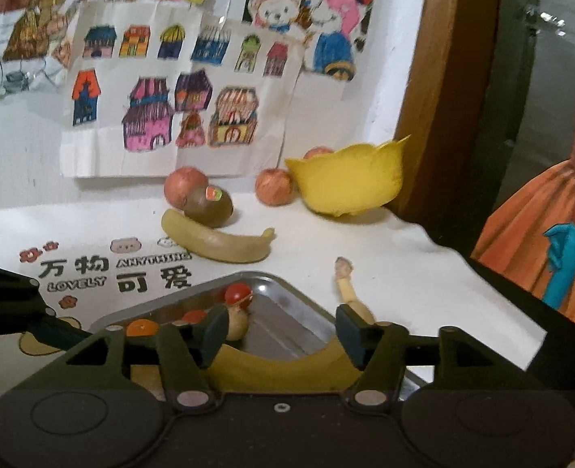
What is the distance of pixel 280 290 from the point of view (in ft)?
0.971

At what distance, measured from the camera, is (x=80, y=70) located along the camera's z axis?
11.62 inches

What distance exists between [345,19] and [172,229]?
47.9 centimetres

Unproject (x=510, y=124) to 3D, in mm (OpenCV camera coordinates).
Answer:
(530, -262, 540)

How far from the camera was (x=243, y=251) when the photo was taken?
0.334m

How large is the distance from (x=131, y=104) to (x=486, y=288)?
1.959 feet

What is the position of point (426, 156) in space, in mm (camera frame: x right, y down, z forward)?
(276, -154, 544)

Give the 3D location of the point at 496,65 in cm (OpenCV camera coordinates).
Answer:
(50.7, -40.8, 51.9)

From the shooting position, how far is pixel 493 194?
61.7cm

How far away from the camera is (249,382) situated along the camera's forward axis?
17.9cm

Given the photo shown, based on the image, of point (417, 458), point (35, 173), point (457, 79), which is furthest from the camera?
point (457, 79)

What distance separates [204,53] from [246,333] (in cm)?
38.4

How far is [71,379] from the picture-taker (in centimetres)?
4.9

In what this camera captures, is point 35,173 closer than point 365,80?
Yes

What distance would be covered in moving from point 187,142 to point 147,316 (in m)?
0.297

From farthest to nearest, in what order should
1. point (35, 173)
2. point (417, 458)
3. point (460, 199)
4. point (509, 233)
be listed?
point (460, 199), point (509, 233), point (35, 173), point (417, 458)

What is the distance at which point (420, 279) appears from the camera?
0.386 metres

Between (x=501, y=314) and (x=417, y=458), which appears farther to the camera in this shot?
(x=501, y=314)

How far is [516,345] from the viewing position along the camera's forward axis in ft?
0.932

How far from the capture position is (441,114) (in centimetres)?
51.1

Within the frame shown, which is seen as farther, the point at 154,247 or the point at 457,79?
the point at 457,79

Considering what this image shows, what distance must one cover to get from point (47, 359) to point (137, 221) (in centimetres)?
24.0

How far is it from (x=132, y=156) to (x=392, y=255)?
1.348 ft
